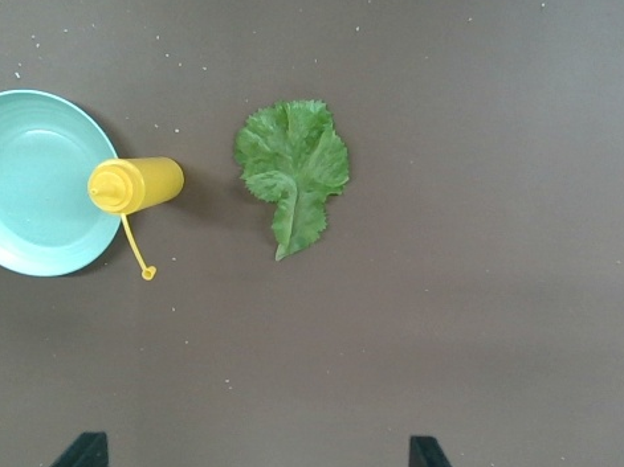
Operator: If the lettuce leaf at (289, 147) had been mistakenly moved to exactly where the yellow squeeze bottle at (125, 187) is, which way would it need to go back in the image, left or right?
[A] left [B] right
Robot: B
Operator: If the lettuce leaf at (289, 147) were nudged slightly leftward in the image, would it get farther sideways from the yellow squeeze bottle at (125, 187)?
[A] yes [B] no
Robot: B
